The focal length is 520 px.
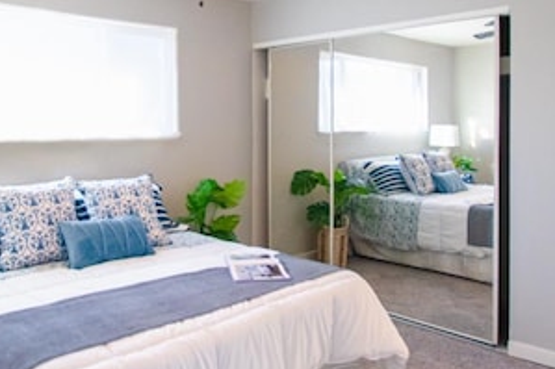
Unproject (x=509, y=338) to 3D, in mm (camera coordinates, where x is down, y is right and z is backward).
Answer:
(887, 1351, -3351)

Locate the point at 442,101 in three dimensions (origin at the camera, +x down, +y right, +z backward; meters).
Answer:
(-0.57, 1.08, -3.53)

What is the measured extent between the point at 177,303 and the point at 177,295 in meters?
0.08

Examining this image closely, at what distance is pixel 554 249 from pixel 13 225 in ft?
9.60

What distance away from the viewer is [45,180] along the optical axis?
3.31m

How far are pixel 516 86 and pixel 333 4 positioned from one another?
1.51m

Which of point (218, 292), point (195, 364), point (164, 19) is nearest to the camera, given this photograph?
point (195, 364)

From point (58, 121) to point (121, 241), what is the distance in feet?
3.78

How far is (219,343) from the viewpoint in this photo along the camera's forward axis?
75.3 inches

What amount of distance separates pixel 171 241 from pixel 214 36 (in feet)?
6.42

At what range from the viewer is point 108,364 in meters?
1.64

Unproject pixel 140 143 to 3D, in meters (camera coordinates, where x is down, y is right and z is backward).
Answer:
(-0.32, -1.04, -3.81)

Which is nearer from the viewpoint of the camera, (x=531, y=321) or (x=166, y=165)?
(x=531, y=321)

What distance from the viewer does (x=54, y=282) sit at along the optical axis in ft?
7.59

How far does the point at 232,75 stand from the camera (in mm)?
4413

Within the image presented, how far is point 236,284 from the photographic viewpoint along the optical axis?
7.65 feet

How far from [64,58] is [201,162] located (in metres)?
1.38

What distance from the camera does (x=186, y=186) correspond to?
4.15 metres

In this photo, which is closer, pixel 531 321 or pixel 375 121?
pixel 531 321

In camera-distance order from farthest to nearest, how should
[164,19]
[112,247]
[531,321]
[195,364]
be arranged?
[164,19]
[531,321]
[112,247]
[195,364]

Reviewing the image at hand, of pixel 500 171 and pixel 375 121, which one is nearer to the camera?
pixel 500 171

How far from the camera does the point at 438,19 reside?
341cm

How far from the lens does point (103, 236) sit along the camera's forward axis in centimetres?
268
